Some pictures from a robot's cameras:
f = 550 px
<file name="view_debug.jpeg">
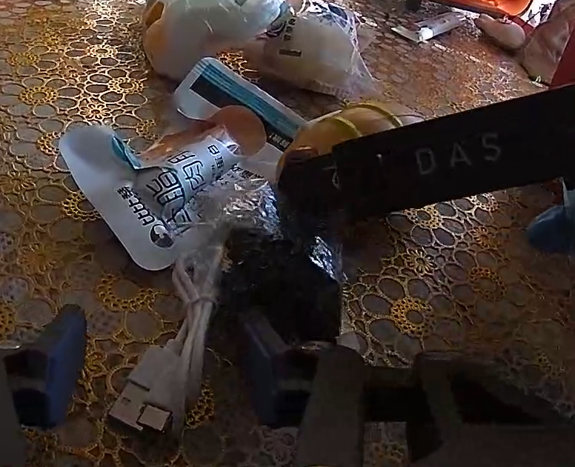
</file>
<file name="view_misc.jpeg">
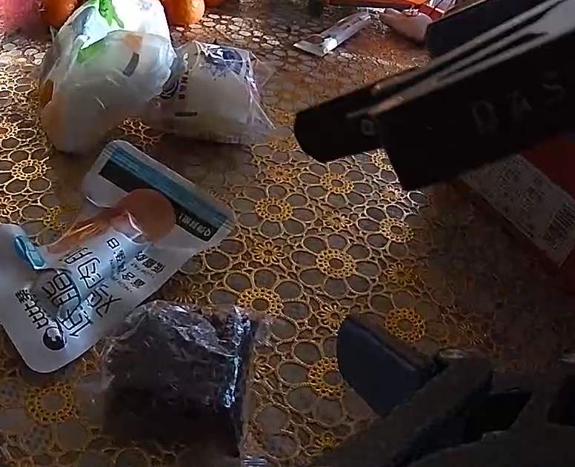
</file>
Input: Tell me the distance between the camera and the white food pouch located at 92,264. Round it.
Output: I'd estimate 8 inches.
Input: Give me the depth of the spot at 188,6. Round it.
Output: 18 inches from the camera.
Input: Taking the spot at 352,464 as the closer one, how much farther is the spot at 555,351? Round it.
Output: 7 inches more distance.
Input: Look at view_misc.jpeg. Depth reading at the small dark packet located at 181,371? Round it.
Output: I'd estimate 7 inches.
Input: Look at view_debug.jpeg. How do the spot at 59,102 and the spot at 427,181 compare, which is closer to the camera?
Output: The spot at 427,181 is nearer the lens.
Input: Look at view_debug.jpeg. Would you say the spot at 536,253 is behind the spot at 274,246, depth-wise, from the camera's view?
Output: Yes.
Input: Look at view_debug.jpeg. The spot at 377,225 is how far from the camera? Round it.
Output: Maybe 10 inches.
